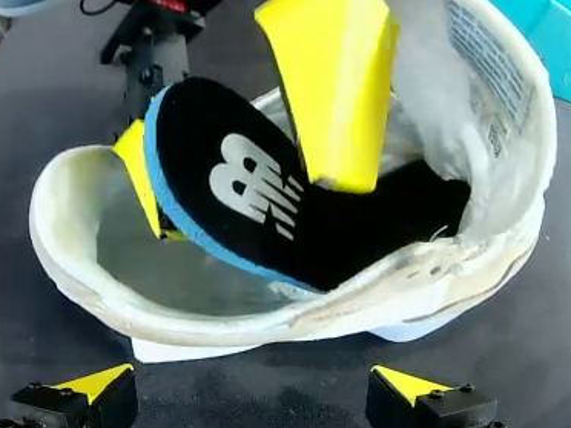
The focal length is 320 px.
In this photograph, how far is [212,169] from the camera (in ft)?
0.281

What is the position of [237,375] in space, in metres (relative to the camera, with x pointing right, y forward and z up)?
(-0.026, 0.165, -0.091)

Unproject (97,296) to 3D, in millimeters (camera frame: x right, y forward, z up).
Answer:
(-55, 82, -23)

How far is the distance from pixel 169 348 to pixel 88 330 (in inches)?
2.40

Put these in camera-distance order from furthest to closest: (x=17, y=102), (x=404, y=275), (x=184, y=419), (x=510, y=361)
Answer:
(x=17, y=102)
(x=510, y=361)
(x=184, y=419)
(x=404, y=275)

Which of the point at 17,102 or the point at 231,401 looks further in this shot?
the point at 17,102

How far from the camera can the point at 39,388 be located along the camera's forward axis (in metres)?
0.057

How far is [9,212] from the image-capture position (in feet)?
0.626

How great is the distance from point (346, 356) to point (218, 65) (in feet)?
0.832

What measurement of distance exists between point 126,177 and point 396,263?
0.094 m

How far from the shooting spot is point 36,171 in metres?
0.208

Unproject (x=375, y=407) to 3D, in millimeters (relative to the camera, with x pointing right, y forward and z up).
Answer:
(33, 95, -66)

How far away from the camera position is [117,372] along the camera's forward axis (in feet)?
0.281

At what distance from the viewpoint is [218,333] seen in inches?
3.72

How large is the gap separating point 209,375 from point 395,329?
0.108 m

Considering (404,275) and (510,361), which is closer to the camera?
(404,275)

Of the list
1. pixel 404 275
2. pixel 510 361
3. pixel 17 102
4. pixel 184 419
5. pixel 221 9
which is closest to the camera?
pixel 404 275

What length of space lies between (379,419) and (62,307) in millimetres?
196

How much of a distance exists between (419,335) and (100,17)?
0.469 meters

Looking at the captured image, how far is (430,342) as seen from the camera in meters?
0.182

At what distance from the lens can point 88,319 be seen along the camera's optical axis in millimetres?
167

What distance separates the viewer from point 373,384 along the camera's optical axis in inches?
3.95
